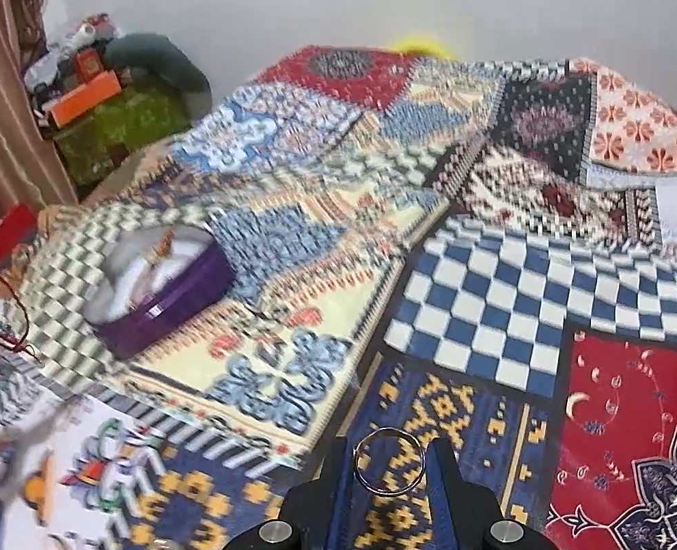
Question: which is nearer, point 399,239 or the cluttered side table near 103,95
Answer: Point 399,239

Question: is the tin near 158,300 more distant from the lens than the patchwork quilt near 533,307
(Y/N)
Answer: Y

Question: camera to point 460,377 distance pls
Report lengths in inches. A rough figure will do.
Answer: 7 in

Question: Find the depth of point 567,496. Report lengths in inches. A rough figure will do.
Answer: 5 in

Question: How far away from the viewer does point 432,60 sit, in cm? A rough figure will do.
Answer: 63 cm

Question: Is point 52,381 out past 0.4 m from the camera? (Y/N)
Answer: N

